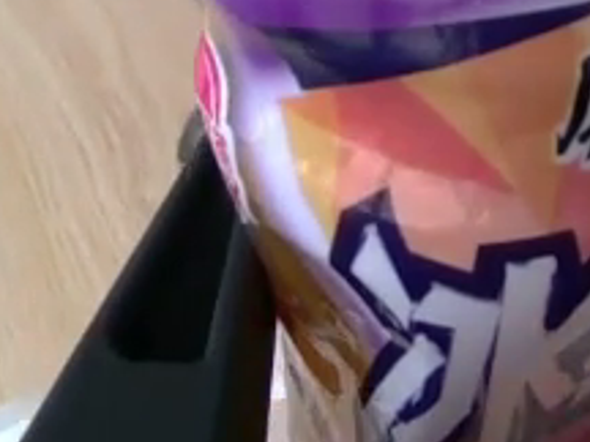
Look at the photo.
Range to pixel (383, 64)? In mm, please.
63mm

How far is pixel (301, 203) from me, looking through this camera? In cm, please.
7.6cm

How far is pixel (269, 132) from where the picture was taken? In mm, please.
74mm

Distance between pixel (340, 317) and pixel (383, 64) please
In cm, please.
2.9cm

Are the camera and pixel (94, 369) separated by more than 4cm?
yes

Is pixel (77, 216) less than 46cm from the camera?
yes

